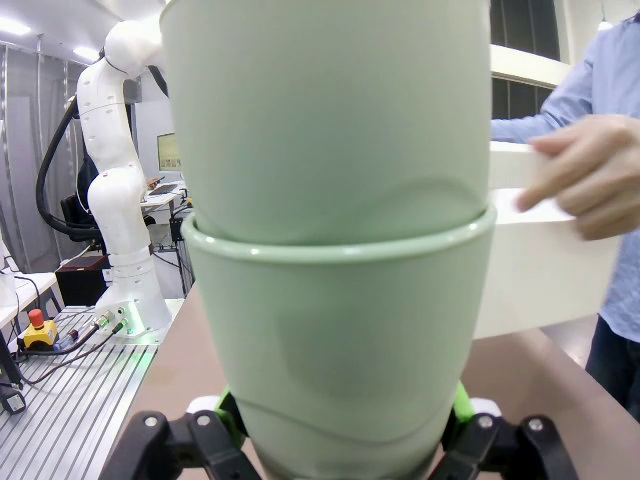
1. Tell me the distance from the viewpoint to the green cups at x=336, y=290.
0.06 metres
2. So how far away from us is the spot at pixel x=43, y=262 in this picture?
3.12 metres
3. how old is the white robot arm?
Can't tell its age from the photo.
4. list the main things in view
Stacked pale green cups, gripper fingers, white robot arm, red and yellow button, cables, monitor, table, person in a blue shirt.
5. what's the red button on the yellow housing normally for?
It's normally an emergency stop, used to halt a machine quickly.
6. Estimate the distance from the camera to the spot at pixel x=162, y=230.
2.51 metres
